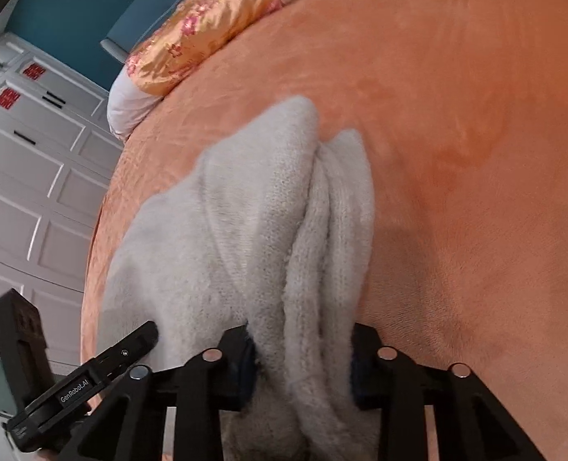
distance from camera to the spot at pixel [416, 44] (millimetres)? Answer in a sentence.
The estimated depth of the spot at pixel [416, 44] from the camera is 191 mm.
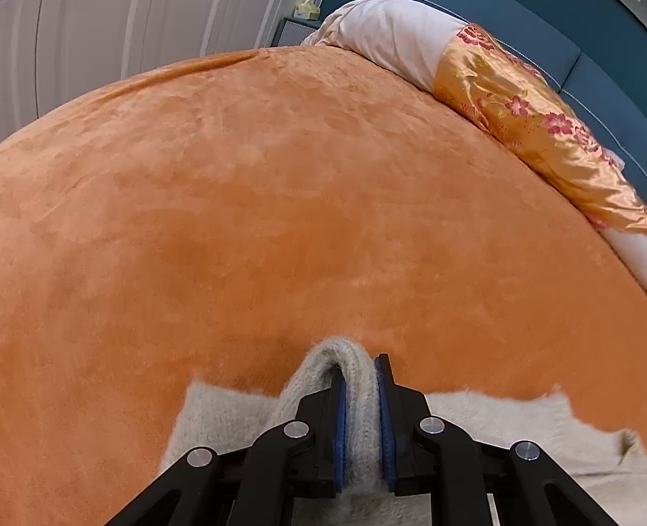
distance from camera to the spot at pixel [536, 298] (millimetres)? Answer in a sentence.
The estimated depth of the spot at pixel [536, 298] from the camera is 245 mm.
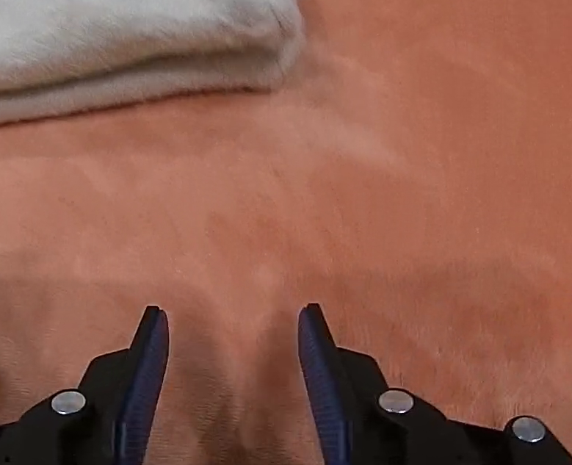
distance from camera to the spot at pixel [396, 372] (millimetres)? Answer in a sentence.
The estimated depth of the spot at pixel [396, 372] from the camera is 134 mm.
